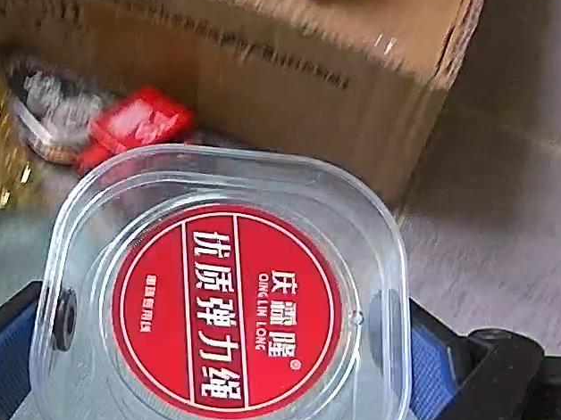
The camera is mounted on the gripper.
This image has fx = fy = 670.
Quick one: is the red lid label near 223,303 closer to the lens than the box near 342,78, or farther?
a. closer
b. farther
a
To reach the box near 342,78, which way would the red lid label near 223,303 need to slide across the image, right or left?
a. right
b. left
a
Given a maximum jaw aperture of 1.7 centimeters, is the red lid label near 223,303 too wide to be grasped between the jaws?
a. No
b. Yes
b
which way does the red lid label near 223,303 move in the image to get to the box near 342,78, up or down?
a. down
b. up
b
